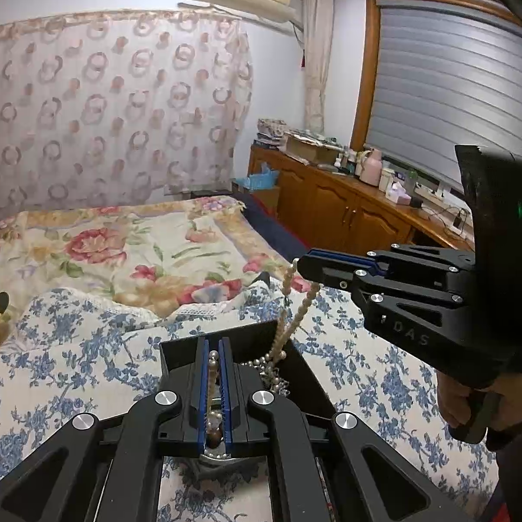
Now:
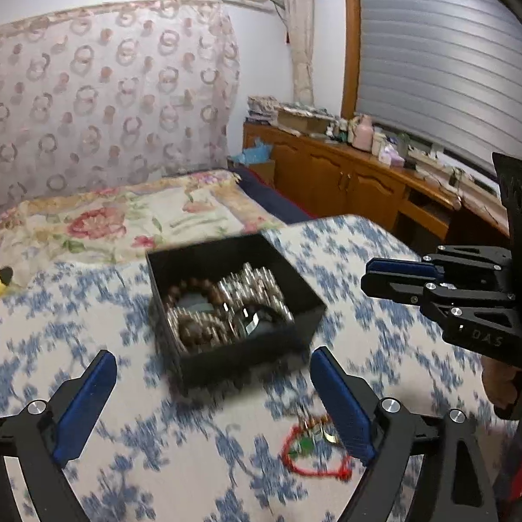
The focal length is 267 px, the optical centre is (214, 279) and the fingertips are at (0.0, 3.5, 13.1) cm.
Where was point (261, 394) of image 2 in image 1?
[267, 486]
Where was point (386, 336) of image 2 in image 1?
[385, 422]
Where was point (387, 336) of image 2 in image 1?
[386, 422]
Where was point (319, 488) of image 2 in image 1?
out of view
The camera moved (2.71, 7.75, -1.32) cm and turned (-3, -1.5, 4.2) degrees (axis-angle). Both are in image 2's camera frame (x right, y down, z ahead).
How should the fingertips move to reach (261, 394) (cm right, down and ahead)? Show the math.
In image 1: (267, 486)
Lens distortion: too large to triangulate
Depth ≈ 20.7 cm
Right of the camera ≈ 4.0 cm
Down from the camera ≈ 9.7 cm
From the fingertips = (right, down, depth) - fingertips = (4.0, 9.7, 20.7) - (0.0, 3.5, 13.1) = (4.0, 6.2, 7.6) cm
Would closing now pinch that exact spot? no
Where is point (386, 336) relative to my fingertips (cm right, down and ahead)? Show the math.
In image 1: (385, 422)
Lens distortion: too large to triangulate
Depth ≈ 25.1 cm
Right of the camera ≈ 19.4 cm
Down from the camera ≈ 6.5 cm
From the fingertips = (right, down, depth) - fingertips = (19.4, 6.5, 25.1) - (0.0, 3.5, 13.1) = (19.4, 3.0, 12.0) cm
Would closing now pinch that exact spot? no
